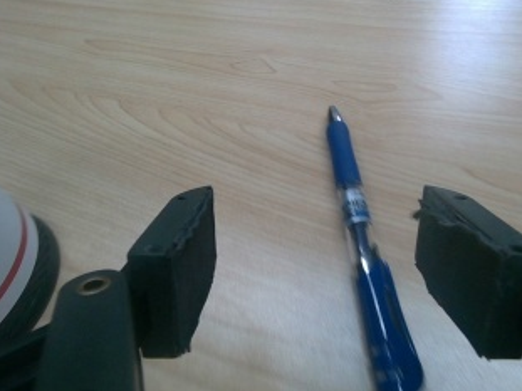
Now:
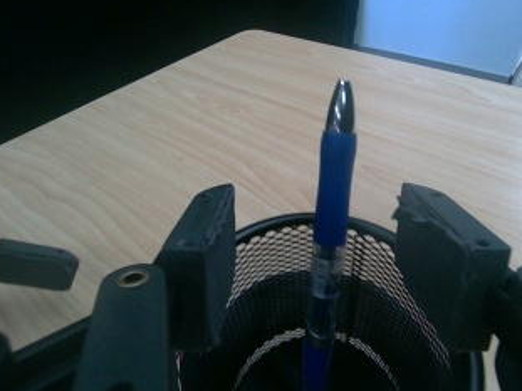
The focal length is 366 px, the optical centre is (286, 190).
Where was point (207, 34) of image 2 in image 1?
out of view
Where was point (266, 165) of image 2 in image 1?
out of view
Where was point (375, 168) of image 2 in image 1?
[99, 39]
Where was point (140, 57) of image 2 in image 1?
out of view
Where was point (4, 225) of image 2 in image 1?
out of view
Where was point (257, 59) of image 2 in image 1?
out of view
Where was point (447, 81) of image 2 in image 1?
out of view
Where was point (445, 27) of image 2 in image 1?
out of view
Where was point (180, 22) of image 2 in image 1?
out of view
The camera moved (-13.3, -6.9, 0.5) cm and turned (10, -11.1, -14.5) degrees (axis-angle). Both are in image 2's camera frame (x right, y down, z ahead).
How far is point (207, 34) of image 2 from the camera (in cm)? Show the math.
Match in image 1: out of view, so can't triangulate
Estimated depth ≈ 126.5 cm
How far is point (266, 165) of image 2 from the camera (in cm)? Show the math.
Match in image 1: out of view, so can't triangulate
Estimated depth ≈ 31.7 cm
